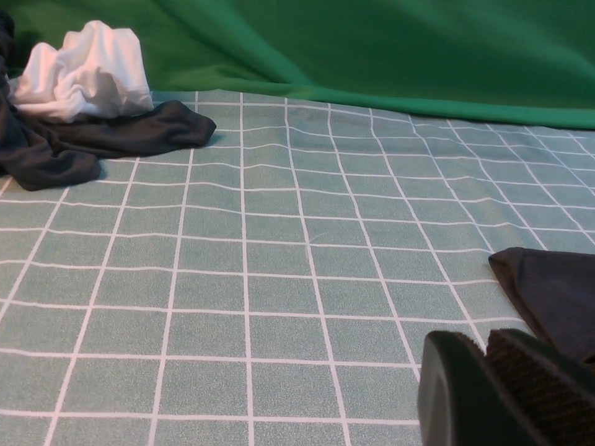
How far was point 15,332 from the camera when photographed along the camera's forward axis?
296 mm

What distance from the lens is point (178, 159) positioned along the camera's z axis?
474mm

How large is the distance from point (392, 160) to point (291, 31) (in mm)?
180

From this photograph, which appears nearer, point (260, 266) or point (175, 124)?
point (260, 266)

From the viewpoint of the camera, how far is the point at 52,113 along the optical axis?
443mm

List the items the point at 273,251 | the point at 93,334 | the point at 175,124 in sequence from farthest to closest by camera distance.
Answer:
the point at 175,124
the point at 273,251
the point at 93,334

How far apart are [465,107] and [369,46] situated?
12.0 centimetres

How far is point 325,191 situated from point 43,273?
22.2 cm

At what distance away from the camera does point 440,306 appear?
0.35 m

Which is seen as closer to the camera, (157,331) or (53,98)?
(157,331)

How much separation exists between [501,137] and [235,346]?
0.40m

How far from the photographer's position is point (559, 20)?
567 mm

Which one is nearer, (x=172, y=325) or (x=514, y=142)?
(x=172, y=325)

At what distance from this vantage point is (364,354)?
0.31 m

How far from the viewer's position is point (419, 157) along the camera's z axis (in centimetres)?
52.6

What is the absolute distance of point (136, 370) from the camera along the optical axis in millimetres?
284

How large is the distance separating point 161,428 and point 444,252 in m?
0.23

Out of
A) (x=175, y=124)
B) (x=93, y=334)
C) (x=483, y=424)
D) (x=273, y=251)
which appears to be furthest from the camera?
(x=175, y=124)

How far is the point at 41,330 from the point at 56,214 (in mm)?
117

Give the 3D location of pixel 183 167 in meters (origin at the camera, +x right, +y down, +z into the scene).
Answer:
(-0.095, -0.046, 0.463)

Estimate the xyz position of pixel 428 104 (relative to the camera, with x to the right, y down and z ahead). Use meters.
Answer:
(0.138, -0.125, 0.605)

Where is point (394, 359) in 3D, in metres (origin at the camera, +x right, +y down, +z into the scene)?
(0.053, 0.076, 0.313)

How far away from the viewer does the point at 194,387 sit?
0.28 meters
